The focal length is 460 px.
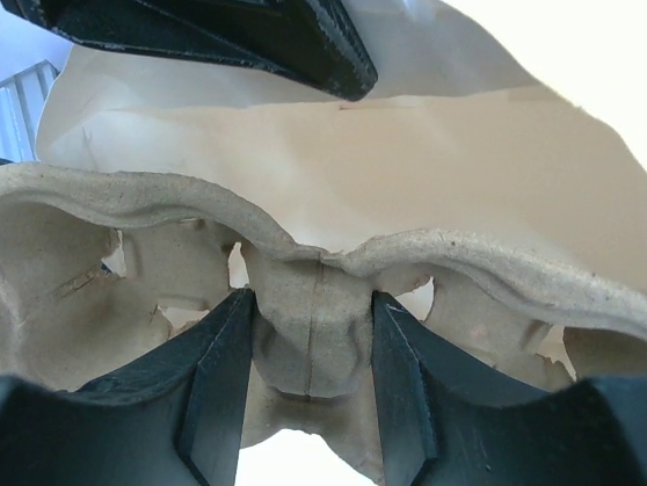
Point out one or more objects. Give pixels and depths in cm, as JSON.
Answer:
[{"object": "brown pulp carrier", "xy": [496, 273], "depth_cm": 11.1}]

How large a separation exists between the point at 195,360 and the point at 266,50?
78mm

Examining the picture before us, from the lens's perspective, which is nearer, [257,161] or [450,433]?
[450,433]

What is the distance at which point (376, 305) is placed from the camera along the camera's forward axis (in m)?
0.133

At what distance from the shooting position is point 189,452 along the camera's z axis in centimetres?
7.4

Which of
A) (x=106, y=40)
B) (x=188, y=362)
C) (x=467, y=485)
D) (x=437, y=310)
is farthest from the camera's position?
(x=437, y=310)

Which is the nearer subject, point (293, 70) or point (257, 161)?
point (293, 70)

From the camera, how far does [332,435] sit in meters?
0.151

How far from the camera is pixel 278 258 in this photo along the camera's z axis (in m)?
0.126

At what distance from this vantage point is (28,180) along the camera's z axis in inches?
4.54

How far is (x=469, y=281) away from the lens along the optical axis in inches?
5.01

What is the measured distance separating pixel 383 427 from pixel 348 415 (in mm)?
30

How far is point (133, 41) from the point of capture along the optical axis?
11.1 cm

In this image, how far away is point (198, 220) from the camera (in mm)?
134

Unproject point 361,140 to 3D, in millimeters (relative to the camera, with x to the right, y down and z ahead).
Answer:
(14, -38, 169)

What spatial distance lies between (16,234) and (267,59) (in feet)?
0.284

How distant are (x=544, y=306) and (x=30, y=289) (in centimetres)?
14.2

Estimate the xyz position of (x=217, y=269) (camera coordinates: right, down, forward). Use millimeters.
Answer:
(-33, 8, 143)
